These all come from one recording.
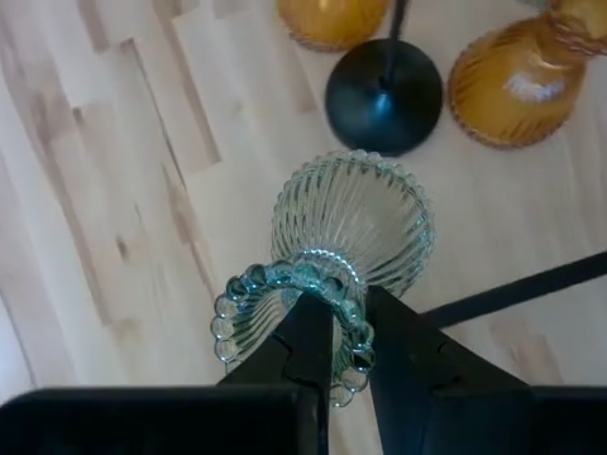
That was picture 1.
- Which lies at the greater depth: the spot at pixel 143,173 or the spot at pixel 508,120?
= spot at pixel 143,173
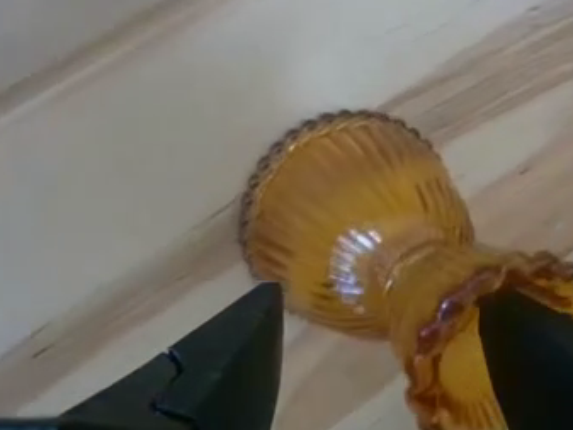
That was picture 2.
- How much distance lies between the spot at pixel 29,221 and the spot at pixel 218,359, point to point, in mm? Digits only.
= 107
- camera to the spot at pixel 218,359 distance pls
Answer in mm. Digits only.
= 74
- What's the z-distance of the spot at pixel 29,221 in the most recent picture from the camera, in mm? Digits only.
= 159
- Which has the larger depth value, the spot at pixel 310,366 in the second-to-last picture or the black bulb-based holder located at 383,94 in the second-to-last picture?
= black bulb-based holder located at 383,94 in the second-to-last picture
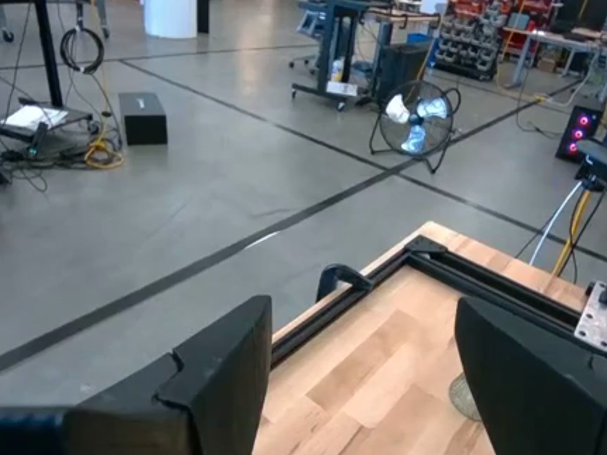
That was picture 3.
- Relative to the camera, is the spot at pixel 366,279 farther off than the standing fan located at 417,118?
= no
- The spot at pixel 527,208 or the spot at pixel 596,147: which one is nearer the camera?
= spot at pixel 596,147
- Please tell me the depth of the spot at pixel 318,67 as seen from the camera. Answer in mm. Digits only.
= 4183
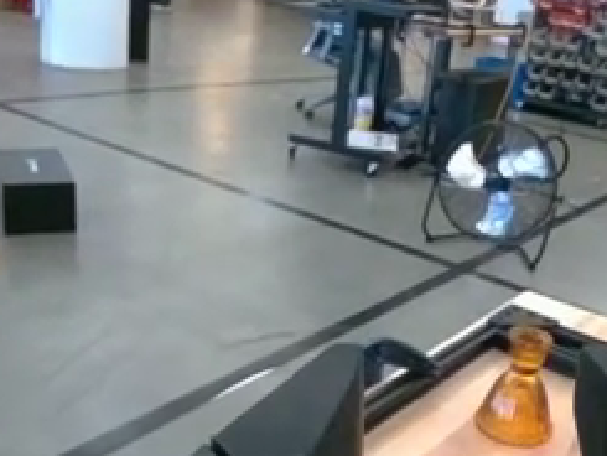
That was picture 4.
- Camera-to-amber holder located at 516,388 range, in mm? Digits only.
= 727
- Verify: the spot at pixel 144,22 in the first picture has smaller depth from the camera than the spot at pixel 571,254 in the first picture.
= no
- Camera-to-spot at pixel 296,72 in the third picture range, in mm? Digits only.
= 5158
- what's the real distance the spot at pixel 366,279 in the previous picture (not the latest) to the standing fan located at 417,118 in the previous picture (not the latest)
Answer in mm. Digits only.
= 2965
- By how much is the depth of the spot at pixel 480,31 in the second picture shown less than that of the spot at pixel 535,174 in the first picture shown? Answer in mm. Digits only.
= 62
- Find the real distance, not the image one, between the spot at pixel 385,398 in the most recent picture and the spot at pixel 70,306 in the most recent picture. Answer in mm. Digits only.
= 2464
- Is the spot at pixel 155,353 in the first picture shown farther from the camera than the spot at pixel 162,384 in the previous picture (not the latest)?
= yes
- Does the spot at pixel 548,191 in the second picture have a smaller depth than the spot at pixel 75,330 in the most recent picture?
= yes
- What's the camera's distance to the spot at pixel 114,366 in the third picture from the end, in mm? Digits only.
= 175
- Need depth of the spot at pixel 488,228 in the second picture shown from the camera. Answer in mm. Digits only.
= 190
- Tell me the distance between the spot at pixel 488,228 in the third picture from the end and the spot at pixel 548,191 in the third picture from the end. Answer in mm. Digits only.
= 26
